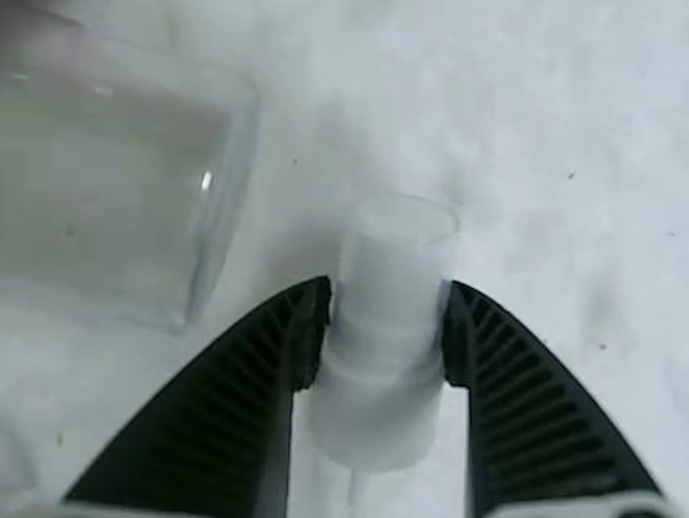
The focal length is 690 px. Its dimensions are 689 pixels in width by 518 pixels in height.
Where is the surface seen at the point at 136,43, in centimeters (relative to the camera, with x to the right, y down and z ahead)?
(-3.8, -4.0, 13.2)

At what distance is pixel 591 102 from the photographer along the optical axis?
13.2 centimetres

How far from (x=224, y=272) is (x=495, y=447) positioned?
0.217ft

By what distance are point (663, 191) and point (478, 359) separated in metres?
0.055

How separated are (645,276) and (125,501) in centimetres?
10.3

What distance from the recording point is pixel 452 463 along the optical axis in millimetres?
151

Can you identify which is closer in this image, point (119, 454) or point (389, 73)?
point (119, 454)

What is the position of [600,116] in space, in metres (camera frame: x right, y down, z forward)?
(0.050, -0.028, 0.132)

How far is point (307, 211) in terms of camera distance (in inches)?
5.38

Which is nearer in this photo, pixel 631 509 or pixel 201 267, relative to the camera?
pixel 631 509

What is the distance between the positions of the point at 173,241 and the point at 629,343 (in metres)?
0.093

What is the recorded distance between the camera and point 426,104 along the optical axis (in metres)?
0.133

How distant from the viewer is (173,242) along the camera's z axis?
136 millimetres

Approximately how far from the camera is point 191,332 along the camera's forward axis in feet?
0.459

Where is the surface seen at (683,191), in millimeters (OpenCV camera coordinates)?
(67, -13, 132)

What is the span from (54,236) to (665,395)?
4.95 inches

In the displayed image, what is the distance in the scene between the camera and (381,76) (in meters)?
0.132

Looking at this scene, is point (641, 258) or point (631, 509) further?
point (641, 258)

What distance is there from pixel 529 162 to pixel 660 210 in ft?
0.091

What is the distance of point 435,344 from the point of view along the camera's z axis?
0.133 m

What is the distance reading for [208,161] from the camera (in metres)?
0.134
